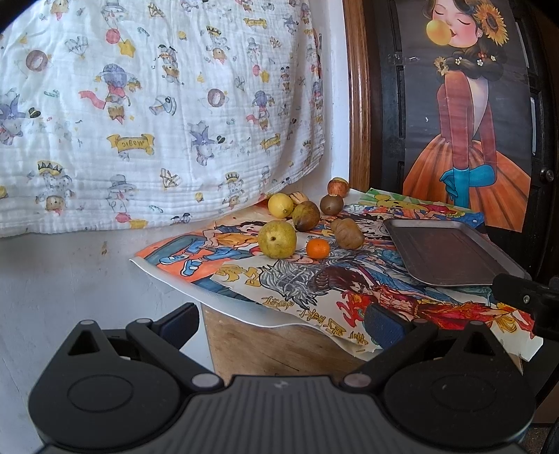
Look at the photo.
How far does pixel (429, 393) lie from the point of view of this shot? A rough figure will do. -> I'd estimate 5 centimetres.
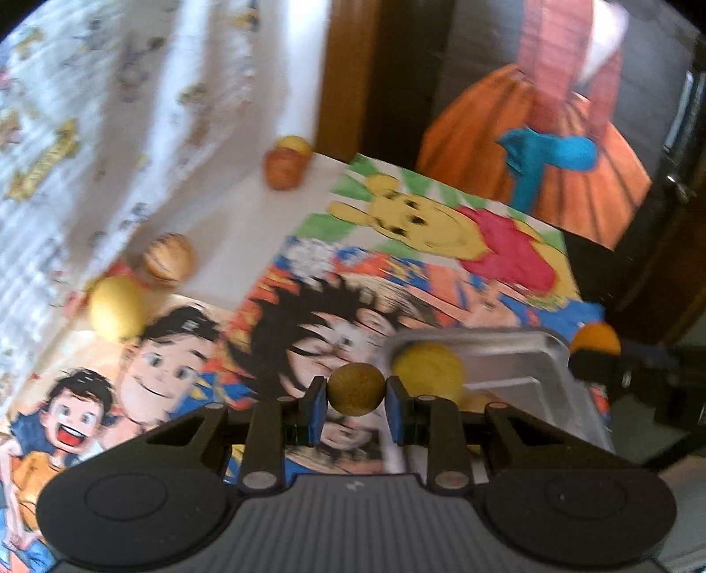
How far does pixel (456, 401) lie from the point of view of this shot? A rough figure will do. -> I'd estimate 21 centimetres.
